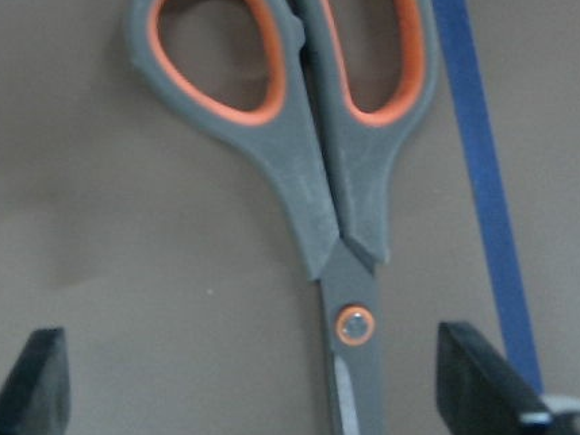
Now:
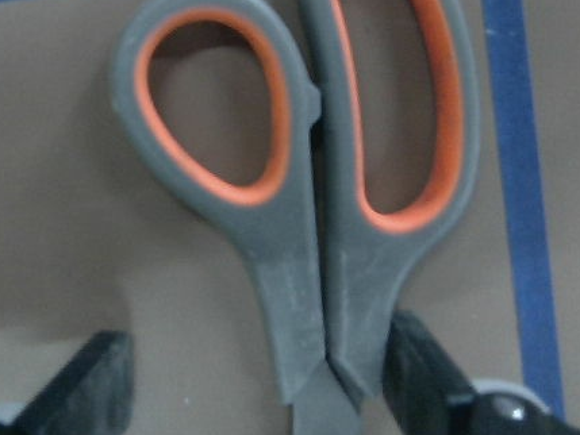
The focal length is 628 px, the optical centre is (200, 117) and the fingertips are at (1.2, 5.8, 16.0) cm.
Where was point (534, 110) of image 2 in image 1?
[468, 14]
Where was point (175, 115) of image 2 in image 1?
[184, 61]
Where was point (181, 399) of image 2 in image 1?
[205, 290]
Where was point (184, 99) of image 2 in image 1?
[189, 46]
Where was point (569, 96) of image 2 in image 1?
out of view
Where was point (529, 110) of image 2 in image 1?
[464, 14]
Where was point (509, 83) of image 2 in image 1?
out of view
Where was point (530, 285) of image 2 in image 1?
[479, 160]
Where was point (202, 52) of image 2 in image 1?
[198, 4]
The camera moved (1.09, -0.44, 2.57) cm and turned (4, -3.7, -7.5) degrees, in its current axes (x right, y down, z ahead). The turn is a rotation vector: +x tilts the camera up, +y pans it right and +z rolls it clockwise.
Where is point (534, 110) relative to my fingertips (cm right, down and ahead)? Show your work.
Match in image 1: (468, 14)
Lens distortion: small
Without the rotation = (468, 14) rotated by (-4, 3.7, 7.5) degrees = (524, 95)
Disparity in y = 95 - 110 = -15 px
Pixels from centre = 95 - 117 = -22 px
Depth = (focal length * move down - pixels from centre * move ahead) / disparity = (628 * (-0.44) - (-22) * 2.57) / (-15) = (-276.32 - (-56.54)) / (-15) = -219.78 / (-15) = 14.7 cm
Right of the camera = (x - centre x) * depth / focal length = (534 - 200) * 14.7 / 628 = 7.8 cm
Down from the camera = (y - centre y) * depth / focal length = (110 - 117) * 14.7 / 628 = -0.2 cm
From the fingertips = (right, down, depth) - fingertips = (7.8, -0.2, 14.7) - (1.2, 5.8, 16.0) = (6.6, -6.0, -1.3) cm
Between the fingers? no
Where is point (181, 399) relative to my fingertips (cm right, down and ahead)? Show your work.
Match in image 1: (205, 290)
Lens distortion: small
Without the rotation = (205, 290) rotated by (-4, 3.7, 7.5) degrees = (220, 340)
Disparity in y = 340 - 399 = -59 px
Pixels from centre = 340 - 117 = 223 px
Depth = (focal length * move down - pixels from centre * move ahead) / disparity = (628 * (-0.44) - 223 * 2.57) / (-59) = (-276.32 - 573.11) / (-59) = -849.43 / (-59) = 14.4 cm
Right of the camera = (x - centre x) * depth / focal length = (181 - 200) * 14.4 / 628 = -0.4 cm
Down from the camera = (y - centre y) * depth / focal length = (399 - 117) * 14.4 / 628 = 6.5 cm
From the fingertips = (right, down, depth) - fingertips = (-0.4, 6.5, 14.4) - (1.2, 5.8, 16.0) = (-1.6, 0.7, -1.6) cm
Between the fingers? yes
